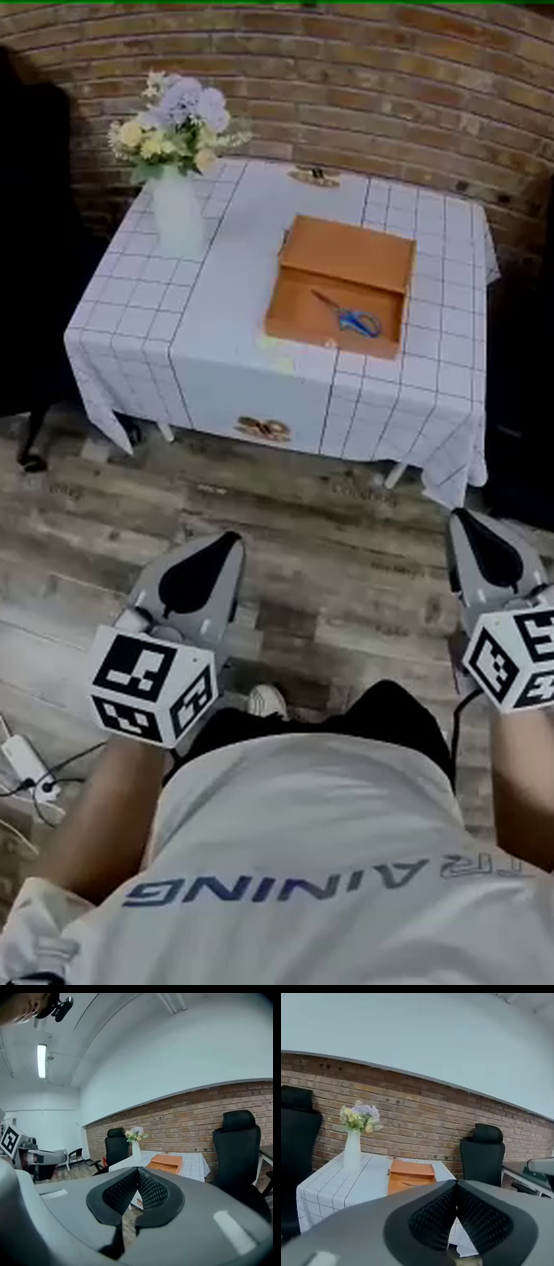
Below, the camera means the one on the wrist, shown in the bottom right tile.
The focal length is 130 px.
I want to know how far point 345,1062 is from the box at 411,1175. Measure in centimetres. 100cm
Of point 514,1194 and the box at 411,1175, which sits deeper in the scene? The box at 411,1175
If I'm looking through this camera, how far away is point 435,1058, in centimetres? 89cm
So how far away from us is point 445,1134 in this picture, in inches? 43in
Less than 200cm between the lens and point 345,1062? Yes
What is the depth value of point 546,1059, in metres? 1.00m
